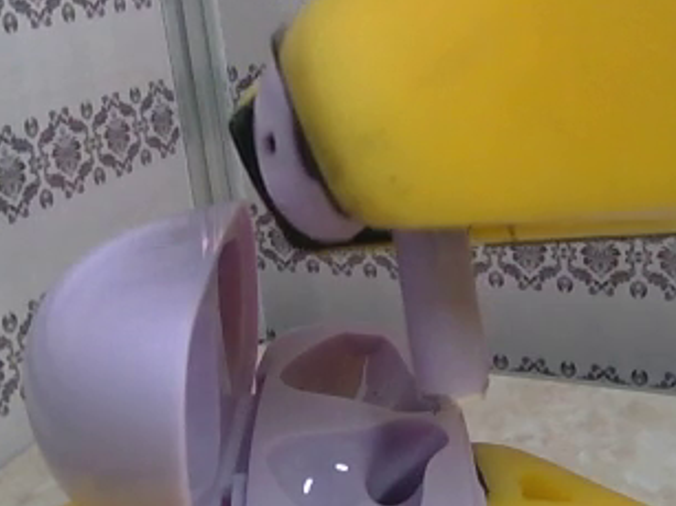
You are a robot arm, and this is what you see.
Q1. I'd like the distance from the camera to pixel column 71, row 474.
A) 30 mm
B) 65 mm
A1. B) 65 mm

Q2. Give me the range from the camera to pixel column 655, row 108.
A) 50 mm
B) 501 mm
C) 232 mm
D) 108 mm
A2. A) 50 mm

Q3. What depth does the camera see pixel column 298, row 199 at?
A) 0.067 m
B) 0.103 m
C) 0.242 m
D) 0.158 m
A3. A) 0.067 m

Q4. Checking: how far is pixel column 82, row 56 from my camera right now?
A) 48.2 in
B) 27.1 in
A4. B) 27.1 in

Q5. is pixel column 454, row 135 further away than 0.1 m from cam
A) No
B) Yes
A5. A) No

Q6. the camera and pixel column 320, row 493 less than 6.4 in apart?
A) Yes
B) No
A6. A) Yes

